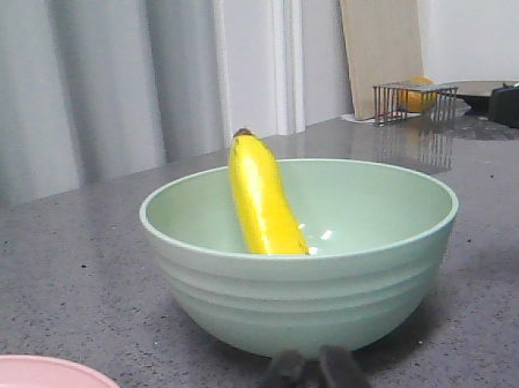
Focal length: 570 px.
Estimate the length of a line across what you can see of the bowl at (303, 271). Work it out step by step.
Real span ≈ 16.0 cm
Edge pixels: (155, 258), (442, 258)
Span in pixels = 442 − 155 = 287 px
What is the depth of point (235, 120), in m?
0.928
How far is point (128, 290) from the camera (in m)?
0.452
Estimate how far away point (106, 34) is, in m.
0.733
